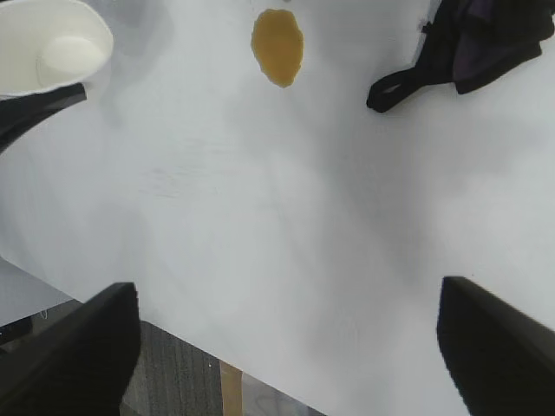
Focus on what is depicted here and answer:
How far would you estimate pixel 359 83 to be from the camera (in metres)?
0.292

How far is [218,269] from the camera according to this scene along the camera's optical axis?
40.5cm

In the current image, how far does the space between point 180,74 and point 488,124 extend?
25.6 cm

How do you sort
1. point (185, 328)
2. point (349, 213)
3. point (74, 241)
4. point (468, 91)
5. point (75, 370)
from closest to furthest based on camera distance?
point (75, 370), point (468, 91), point (349, 213), point (185, 328), point (74, 241)

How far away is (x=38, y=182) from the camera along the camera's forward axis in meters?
0.583

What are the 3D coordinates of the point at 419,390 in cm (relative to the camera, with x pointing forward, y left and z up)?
(30.6, -9.5, -13.1)

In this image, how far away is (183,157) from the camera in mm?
408

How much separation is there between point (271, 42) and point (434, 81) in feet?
0.423

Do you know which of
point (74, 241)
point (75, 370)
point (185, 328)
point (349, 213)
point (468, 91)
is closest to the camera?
point (75, 370)

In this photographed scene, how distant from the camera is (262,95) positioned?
0.342 meters

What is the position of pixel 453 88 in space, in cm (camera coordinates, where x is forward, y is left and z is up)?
(25.6, -9.9, 6.3)

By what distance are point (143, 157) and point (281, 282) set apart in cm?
19.2

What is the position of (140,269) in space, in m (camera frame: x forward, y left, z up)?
(0.479, 0.150, -0.076)

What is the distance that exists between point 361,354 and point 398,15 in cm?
23.3

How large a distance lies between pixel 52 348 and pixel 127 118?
394 mm

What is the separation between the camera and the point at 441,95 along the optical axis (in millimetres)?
262

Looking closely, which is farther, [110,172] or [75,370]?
[110,172]

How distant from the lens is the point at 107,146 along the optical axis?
47.6cm

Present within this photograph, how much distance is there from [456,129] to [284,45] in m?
0.133

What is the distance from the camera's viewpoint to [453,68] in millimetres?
230

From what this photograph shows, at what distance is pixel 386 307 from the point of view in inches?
12.22

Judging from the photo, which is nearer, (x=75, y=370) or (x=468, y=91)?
(x=75, y=370)
